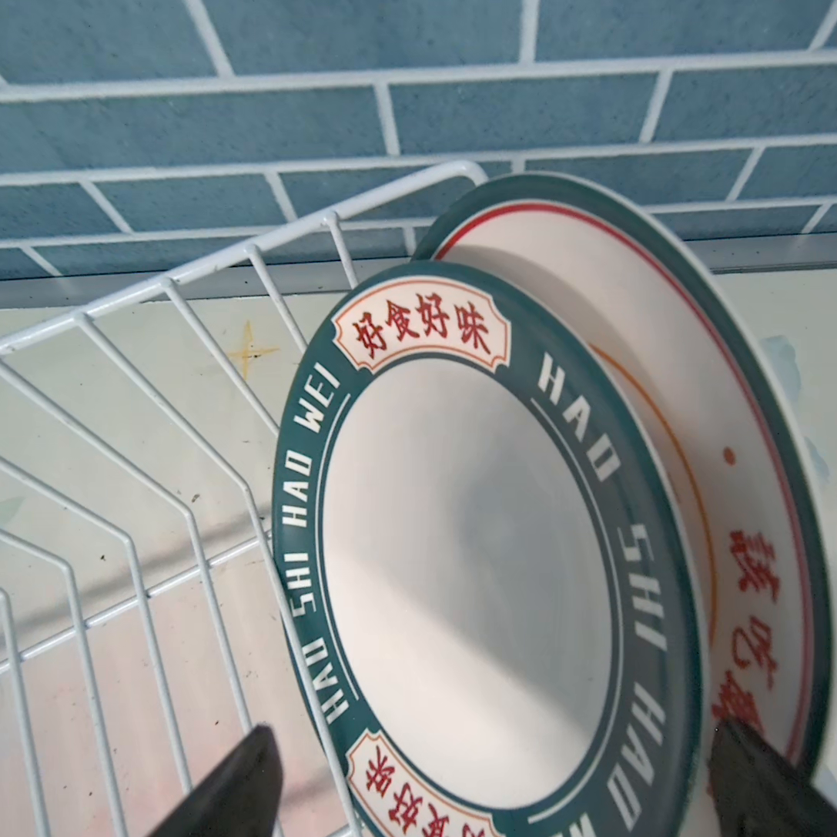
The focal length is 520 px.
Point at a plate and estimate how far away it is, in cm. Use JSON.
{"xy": [547, 230], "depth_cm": 12.4}
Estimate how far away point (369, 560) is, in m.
0.19
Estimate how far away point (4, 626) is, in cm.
23.4
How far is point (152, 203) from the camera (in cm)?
27.6
